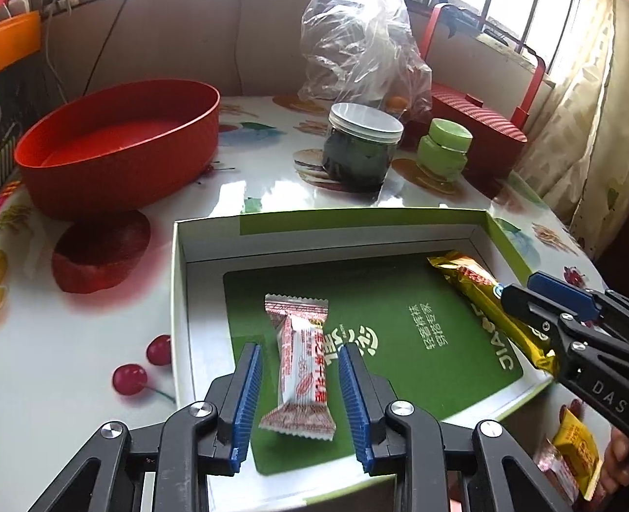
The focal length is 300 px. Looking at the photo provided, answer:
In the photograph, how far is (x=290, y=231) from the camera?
0.19 metres

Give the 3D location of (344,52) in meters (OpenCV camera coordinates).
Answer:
(0.039, -0.249, 0.307)

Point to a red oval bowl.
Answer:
(119, 143)

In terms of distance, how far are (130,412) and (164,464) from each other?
3.64 inches

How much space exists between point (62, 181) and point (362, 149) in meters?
0.25

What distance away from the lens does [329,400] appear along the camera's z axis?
140mm

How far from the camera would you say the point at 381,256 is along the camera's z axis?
21.7cm

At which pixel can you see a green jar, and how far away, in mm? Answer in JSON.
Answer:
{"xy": [444, 150], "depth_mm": 304}

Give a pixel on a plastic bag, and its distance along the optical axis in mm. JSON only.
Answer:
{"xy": [359, 45], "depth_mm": 290}

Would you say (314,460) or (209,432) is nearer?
(209,432)

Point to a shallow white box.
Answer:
[180, 290]

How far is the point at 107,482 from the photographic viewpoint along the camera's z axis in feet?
0.13

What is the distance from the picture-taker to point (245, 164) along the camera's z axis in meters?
0.27

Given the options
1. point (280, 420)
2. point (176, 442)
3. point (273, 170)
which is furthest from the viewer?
point (273, 170)

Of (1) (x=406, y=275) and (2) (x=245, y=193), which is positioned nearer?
(1) (x=406, y=275)

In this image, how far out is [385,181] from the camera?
300 millimetres

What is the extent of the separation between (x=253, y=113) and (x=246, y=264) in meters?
0.27

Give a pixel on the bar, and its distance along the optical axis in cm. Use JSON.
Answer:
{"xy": [476, 290], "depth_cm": 19.3}

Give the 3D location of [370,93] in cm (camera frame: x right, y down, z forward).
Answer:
(6.8, -19.2, 31.5)

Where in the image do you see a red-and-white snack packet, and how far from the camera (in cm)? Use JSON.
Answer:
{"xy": [299, 368], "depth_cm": 13.0}

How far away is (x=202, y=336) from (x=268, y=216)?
0.257 ft

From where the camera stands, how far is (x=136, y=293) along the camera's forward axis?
160 millimetres

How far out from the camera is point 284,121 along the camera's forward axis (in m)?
0.36
